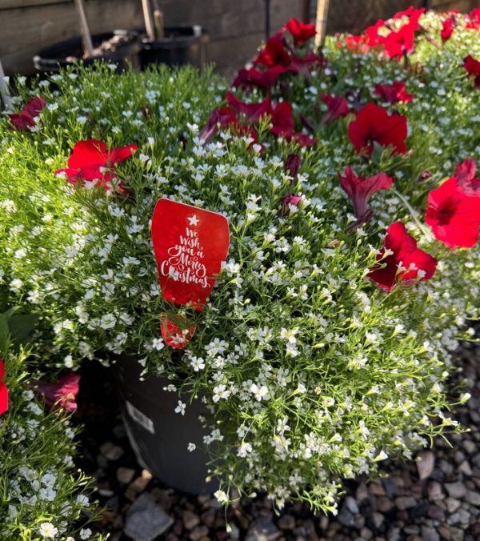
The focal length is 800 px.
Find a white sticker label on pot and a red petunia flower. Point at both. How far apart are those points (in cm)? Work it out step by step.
White sticker label on pot: at (140, 418), depth: about 99.1 cm
Red petunia flower: at (95, 163), depth: about 87.1 cm
Gap in the image plane: about 29.9 cm
Depth gap = 99.1 - 87.1 = 12.0 cm
Distance = sqrt(gap in the image plane^2 + depth gap^2) = sqrt(29.9^2 + 12.0^2) = 32.2 cm
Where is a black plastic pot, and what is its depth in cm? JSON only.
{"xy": [164, 429], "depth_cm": 97.3}
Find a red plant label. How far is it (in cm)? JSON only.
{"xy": [188, 250], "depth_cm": 82.4}
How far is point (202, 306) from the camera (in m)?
0.836
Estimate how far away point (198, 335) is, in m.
0.831
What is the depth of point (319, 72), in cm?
131.7
